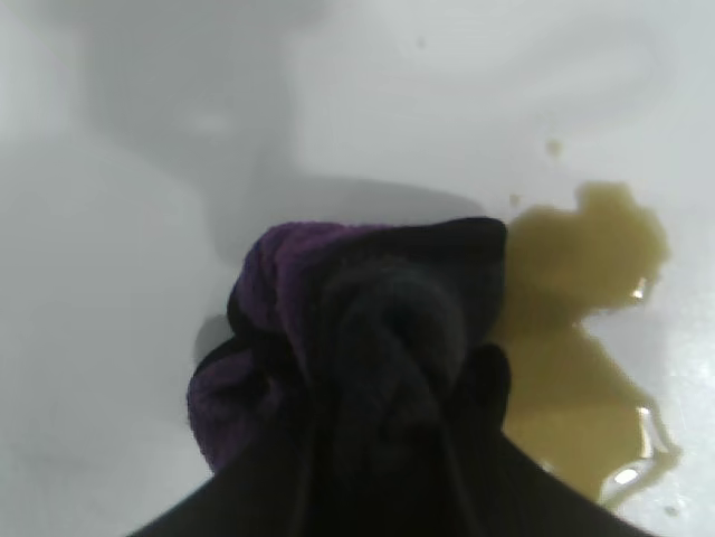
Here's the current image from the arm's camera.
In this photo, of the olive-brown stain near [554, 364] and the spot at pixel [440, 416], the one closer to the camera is the spot at pixel [440, 416].
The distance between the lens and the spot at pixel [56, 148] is 13.2 centimeters.
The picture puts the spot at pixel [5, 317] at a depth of 14.1 centimeters.
